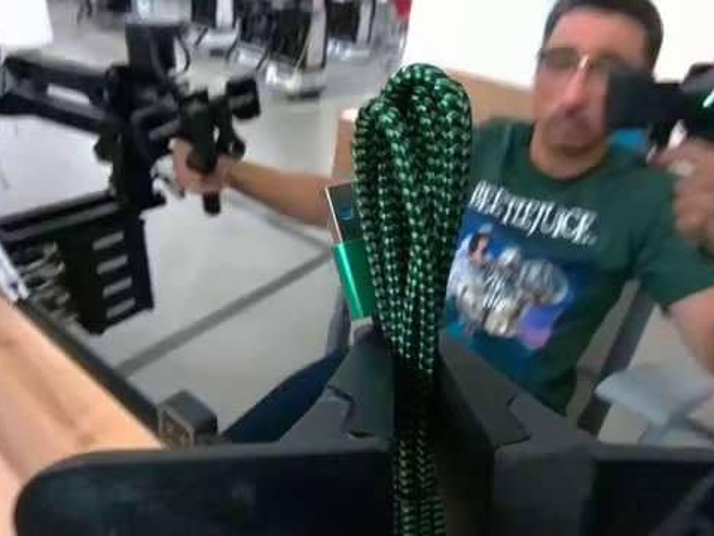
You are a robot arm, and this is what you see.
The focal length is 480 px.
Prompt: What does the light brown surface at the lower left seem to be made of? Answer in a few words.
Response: Wood

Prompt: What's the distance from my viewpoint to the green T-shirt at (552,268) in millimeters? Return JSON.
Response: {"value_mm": 692}

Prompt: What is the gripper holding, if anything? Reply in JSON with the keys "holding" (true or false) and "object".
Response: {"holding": true, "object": "bundled green and black braided USB cable"}

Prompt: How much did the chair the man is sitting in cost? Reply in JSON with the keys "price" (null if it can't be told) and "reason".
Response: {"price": null, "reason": "The photo doesn't show what the chair cost."}

